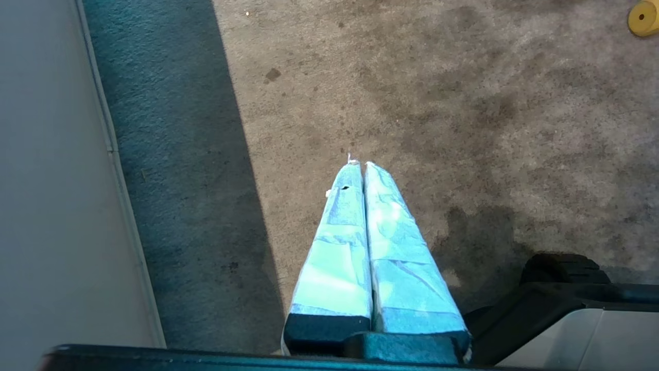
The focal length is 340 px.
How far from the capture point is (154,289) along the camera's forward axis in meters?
0.572

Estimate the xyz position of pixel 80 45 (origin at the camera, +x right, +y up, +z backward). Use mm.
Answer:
(-293, 170, -388)

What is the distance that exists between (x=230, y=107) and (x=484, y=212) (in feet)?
1.505

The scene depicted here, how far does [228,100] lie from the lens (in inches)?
21.99

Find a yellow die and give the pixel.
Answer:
(644,17)

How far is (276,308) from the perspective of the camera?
56.7cm

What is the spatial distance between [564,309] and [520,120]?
1.104ft

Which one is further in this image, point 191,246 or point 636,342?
point 191,246

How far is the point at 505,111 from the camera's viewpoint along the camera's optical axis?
0.546 metres

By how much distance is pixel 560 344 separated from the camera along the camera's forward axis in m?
0.313

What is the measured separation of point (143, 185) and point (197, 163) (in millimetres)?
101

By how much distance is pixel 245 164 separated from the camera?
56.2 centimetres

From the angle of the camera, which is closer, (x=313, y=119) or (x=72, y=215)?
(x=72, y=215)

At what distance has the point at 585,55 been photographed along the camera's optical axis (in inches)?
21.15

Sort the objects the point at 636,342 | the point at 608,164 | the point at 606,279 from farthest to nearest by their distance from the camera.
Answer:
the point at 608,164
the point at 606,279
the point at 636,342

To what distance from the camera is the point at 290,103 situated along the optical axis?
1.825ft

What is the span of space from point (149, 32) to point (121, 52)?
0.060m

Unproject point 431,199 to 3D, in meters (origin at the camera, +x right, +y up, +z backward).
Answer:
(0.169, -0.015, -0.557)
